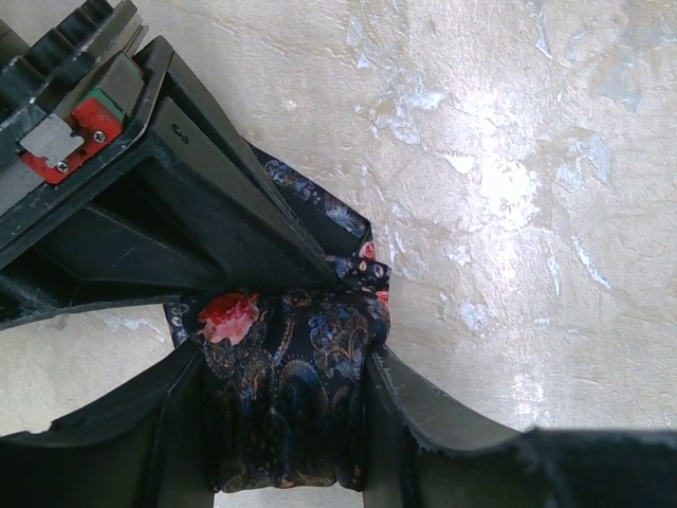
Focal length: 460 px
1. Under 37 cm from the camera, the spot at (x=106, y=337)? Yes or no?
Yes.
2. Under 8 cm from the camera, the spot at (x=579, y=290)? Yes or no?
No.
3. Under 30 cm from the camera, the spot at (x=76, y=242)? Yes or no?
Yes.
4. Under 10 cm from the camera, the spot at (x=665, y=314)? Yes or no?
No.
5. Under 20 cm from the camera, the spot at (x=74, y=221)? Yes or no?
Yes.
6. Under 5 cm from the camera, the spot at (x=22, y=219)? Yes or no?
No.
